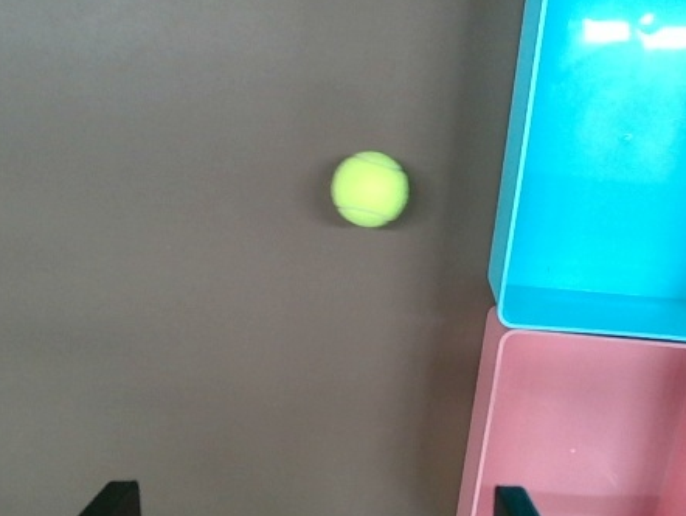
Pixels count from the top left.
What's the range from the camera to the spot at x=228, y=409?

63.8 centimeters

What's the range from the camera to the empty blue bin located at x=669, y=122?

55.1 centimeters

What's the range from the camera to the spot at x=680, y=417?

61.6 centimeters

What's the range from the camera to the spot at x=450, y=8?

53.7 centimeters

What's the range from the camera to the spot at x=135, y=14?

55.2 centimeters

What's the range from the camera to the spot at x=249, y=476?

65.5 centimeters

